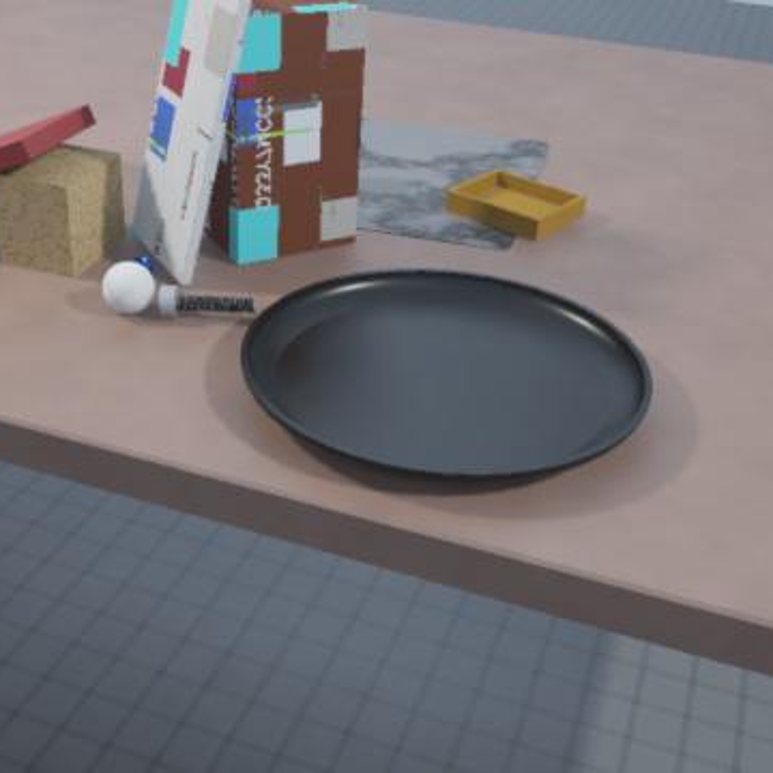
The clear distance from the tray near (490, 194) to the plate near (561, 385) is 10.2 cm.
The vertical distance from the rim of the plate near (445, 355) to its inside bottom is 1.3 cm.
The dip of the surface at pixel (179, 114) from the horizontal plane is 76 degrees.
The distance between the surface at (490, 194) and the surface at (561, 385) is 27.4 cm.
